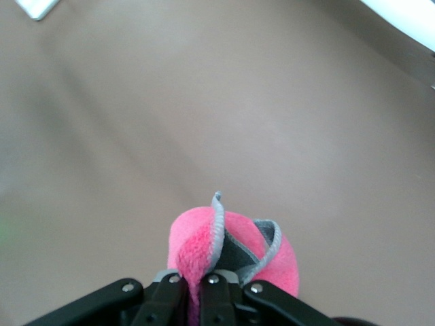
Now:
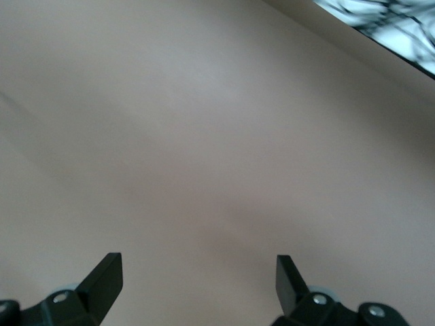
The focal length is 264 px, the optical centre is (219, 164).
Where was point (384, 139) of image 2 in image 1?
out of view
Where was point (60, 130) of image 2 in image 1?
[200, 199]
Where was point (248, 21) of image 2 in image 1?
out of view
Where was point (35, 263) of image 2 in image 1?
out of view
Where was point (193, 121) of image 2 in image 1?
[369, 244]
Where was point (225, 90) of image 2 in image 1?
[421, 223]
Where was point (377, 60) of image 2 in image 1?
out of view
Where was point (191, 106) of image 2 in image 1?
[371, 227]
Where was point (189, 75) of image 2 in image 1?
[378, 191]
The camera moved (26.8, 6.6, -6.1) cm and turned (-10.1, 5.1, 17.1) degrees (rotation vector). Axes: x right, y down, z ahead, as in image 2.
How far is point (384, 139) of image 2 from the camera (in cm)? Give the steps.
Match in image 1: out of view, so can't triangulate
Depth ~ 45.7 cm
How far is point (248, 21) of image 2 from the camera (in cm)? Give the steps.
Match in image 1: out of view, so can't triangulate
Depth ~ 48.0 cm
